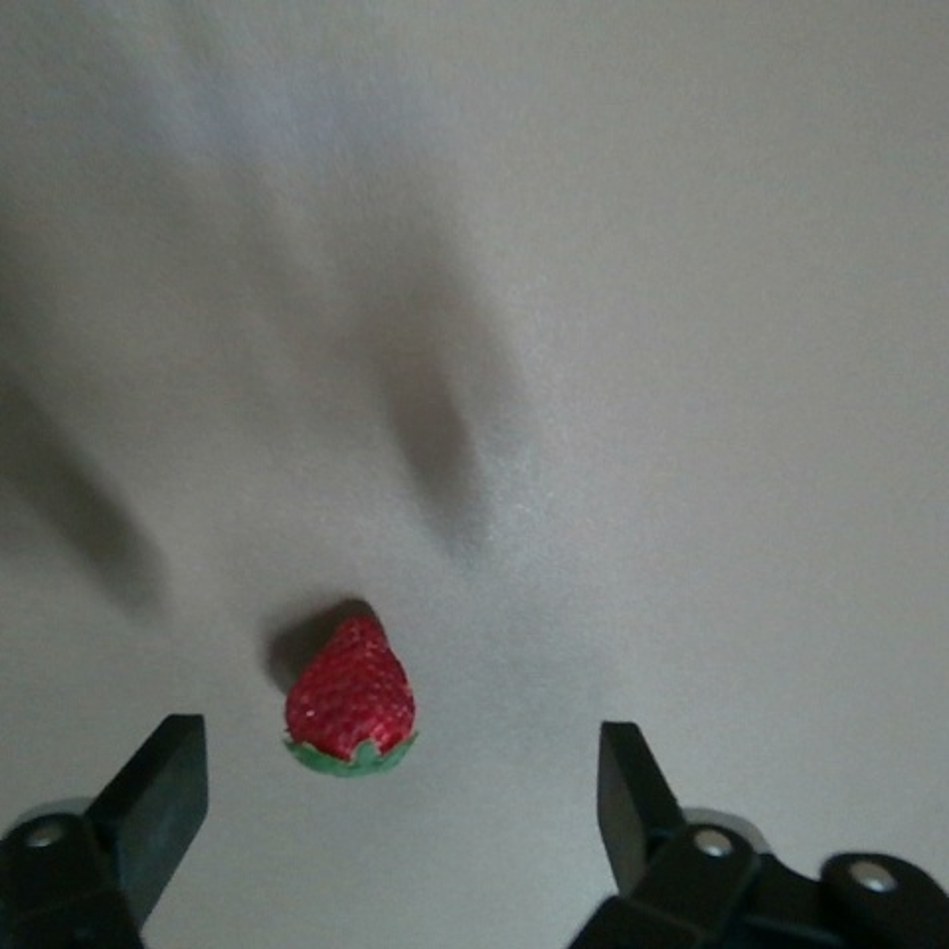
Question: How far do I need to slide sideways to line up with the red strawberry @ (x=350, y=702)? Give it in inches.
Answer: Should be 0.5 in to the left.

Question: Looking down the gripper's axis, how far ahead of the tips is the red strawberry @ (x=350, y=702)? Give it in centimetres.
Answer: Roughly 1.2 cm.

